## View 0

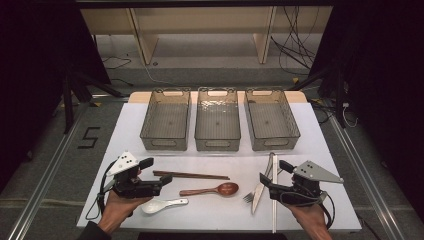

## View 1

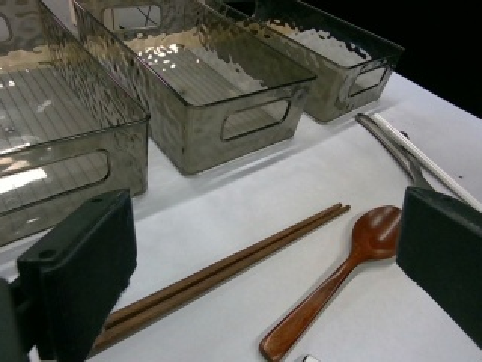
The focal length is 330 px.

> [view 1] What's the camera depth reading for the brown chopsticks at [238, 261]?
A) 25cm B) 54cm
A
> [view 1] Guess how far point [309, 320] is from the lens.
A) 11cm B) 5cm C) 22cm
C
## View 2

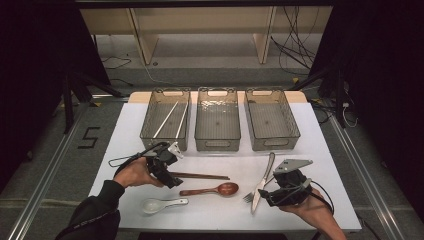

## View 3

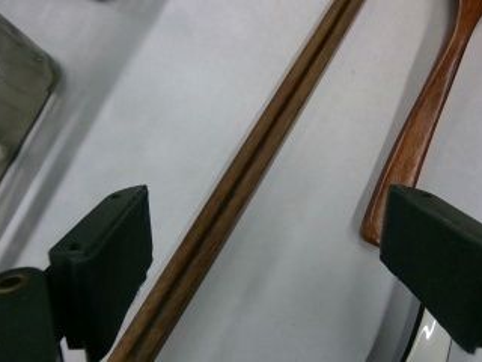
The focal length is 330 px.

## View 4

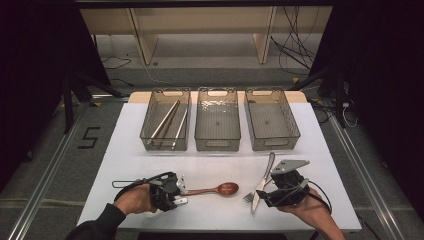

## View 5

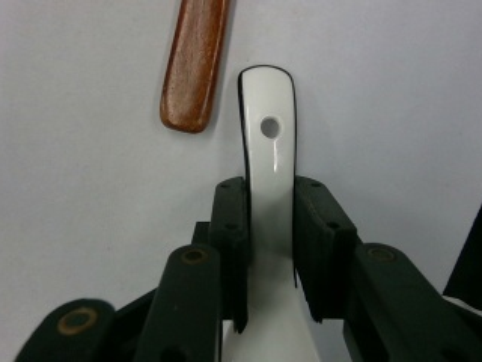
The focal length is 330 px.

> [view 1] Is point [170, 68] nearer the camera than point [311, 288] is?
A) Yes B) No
B
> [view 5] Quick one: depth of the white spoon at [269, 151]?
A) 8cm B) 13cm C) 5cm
A
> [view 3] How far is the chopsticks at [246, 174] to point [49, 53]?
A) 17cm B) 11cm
B
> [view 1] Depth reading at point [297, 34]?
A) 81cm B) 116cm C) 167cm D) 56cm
D
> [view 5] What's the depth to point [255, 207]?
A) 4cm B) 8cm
B
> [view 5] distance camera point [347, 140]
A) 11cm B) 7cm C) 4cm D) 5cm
A
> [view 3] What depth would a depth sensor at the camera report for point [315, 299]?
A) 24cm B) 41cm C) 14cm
C
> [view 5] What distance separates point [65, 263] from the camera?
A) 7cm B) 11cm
B
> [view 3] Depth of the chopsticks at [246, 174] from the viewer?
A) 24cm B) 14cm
B
